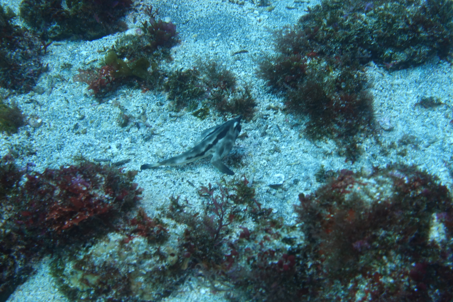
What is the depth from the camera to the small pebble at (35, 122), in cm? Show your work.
Edges: (27, 122), (42, 122)
Actual size parallel to the image plane ~ 3.7 cm
Apparent size = 42 - 27 = 15 px
Focal length ~ 590 px
Distance from the camera = focal length * actual size / apparent size = 590 * 3.7 / 15 = 145.5 cm
